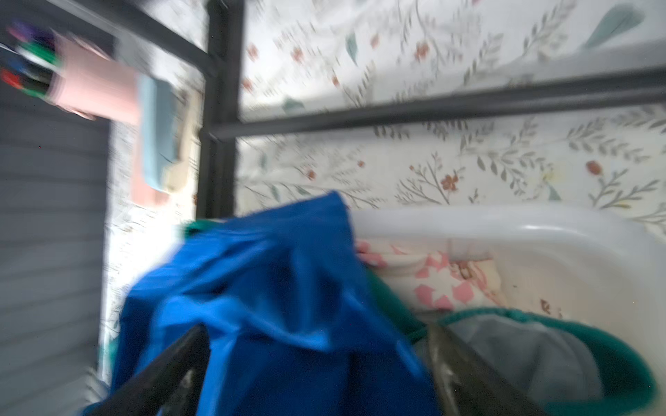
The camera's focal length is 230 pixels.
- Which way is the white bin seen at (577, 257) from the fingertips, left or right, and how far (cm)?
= 17.2 to the right
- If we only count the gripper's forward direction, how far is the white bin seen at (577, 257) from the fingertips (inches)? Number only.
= 2.6
